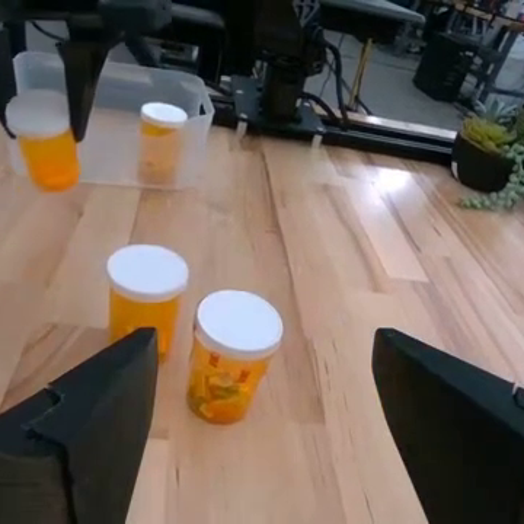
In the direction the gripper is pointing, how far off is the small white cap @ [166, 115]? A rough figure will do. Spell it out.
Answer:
Thirty-seven centimetres
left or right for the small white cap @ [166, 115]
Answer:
Left
